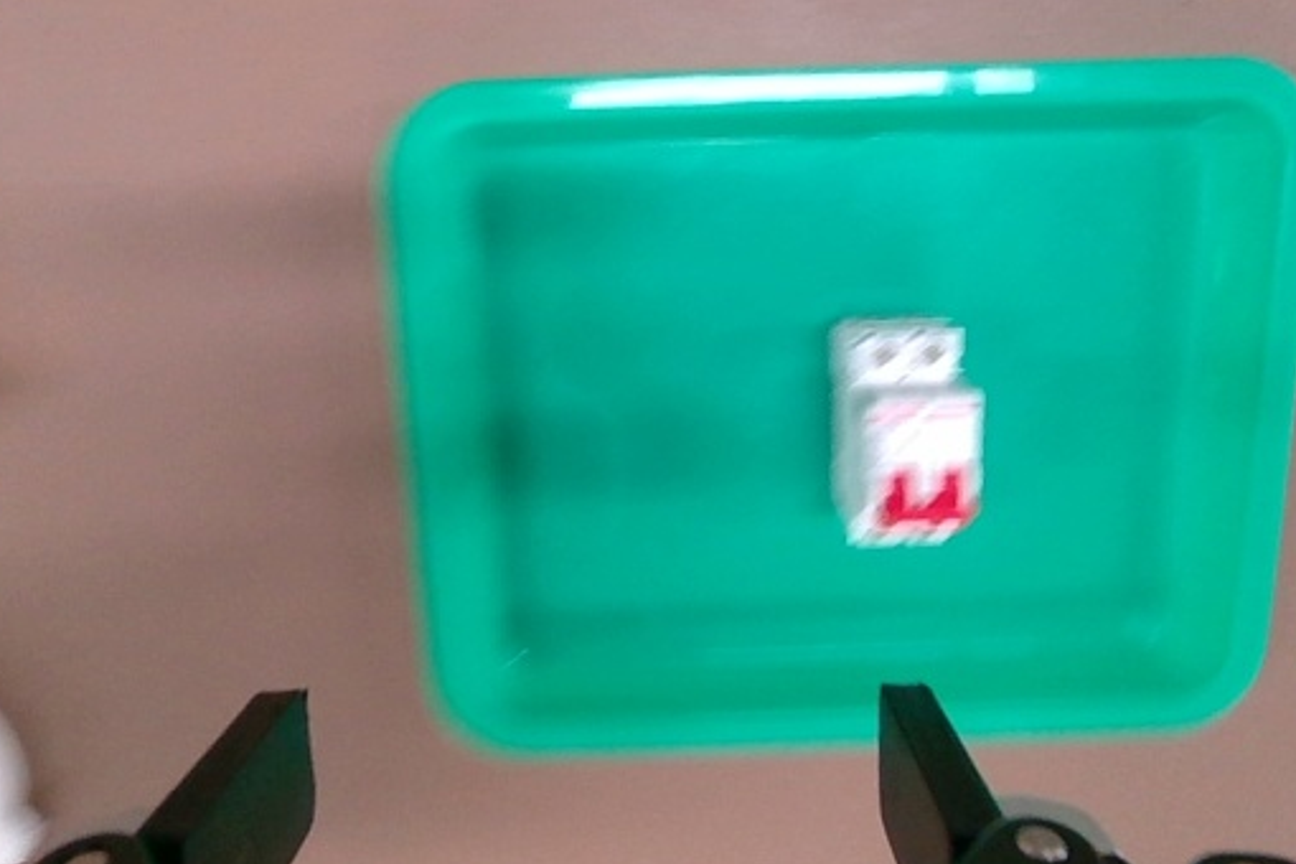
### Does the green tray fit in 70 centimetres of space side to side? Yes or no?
yes

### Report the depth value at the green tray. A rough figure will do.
~38 centimetres

